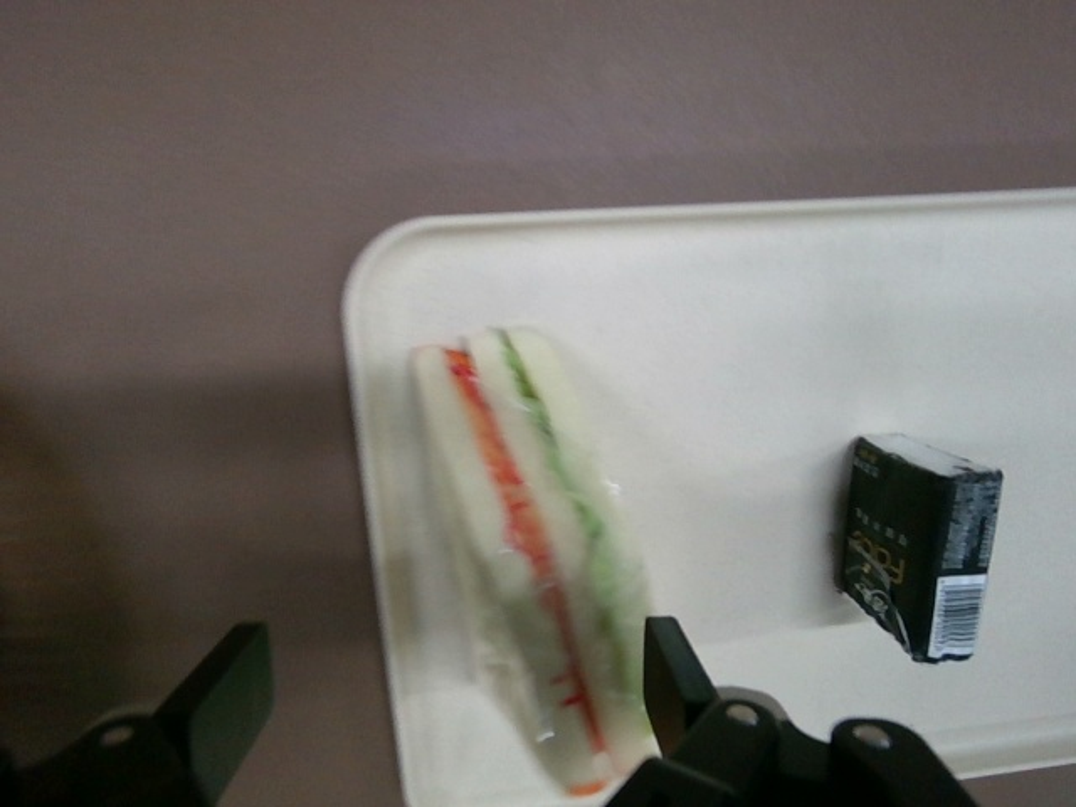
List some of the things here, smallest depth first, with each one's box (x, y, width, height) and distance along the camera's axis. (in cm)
1. wrapped sandwich: [414, 330, 238, 465]; 17.7 cm
2. small black box: [841, 434, 161, 228]; 23.2 cm
3. white tray: [343, 190, 733, 617]; 26.0 cm

